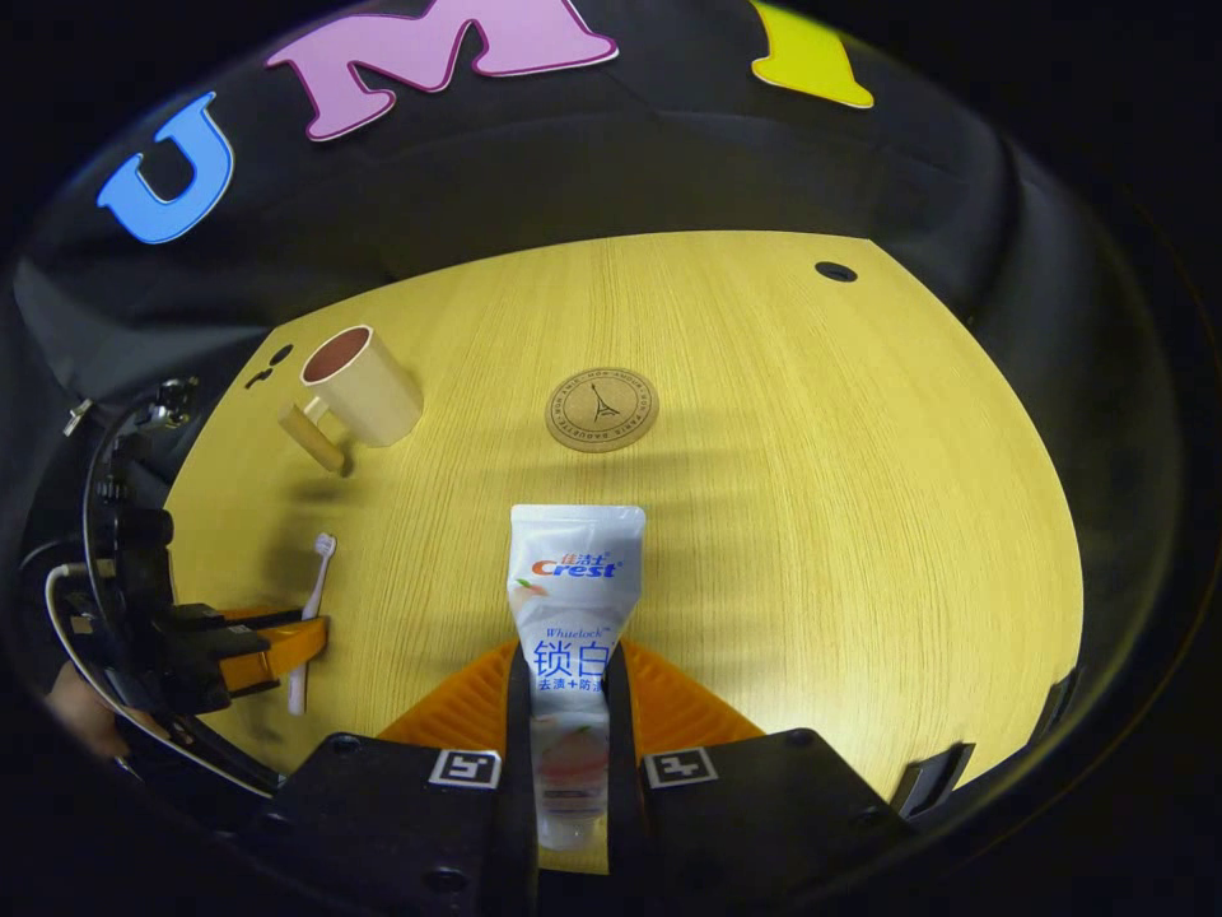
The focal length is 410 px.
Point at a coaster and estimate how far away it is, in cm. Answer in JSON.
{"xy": [602, 408], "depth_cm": 32.4}
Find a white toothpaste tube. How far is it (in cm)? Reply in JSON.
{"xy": [573, 599], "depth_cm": 13.1}
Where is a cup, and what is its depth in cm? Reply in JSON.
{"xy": [362, 386], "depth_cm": 29.8}
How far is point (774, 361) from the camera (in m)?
0.312
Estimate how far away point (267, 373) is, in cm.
53.8
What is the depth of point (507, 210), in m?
0.444
